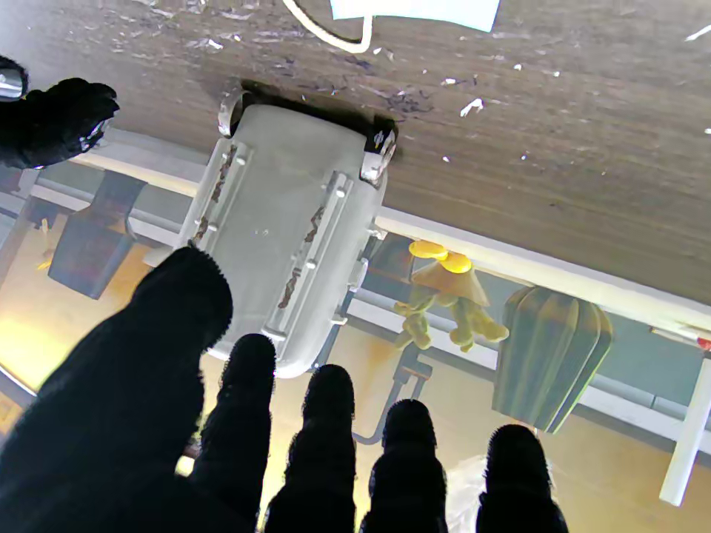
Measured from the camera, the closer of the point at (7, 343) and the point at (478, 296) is the point at (478, 296).
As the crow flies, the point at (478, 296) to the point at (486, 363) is 3.5 inches.
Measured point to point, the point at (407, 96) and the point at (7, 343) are 35.8 inches apart.
